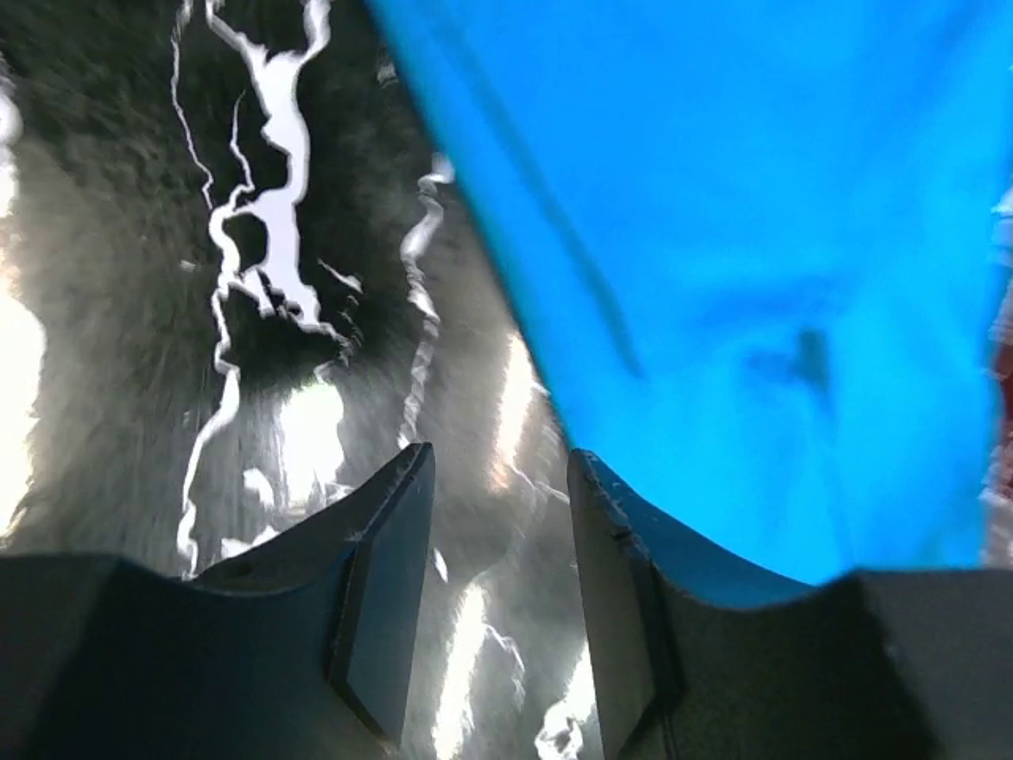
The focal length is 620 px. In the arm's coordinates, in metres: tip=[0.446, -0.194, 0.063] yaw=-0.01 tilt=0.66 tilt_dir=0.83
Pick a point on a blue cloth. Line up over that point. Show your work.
Blue cloth: at (733, 198)
Where the gripper would land: (437, 401)
Error right in the image ≈ 0.096 m
Error up in the image ≈ 0.057 m
Image right, in the arm's axes = (cos(yaw), sin(yaw)) = (cos(-0.01), sin(-0.01)) = (1.000, -0.010)
Image up, in the arm's axes = (-sin(yaw), cos(yaw)) = (0.010, 1.000)
Move = error right · image right + error up · image up = 0.096 · (1.000, -0.010) + 0.057 · (0.010, 1.000) = (0.097, 0.056) m
Goal = tip + move = (0.446, -0.194) + (0.097, 0.056) = (0.543, -0.138) m
Distance to move = √(0.097² + 0.056²) = 0.112 m
Lined up already (within 0.02 m)? 0.112 ≥ 0.02, so no
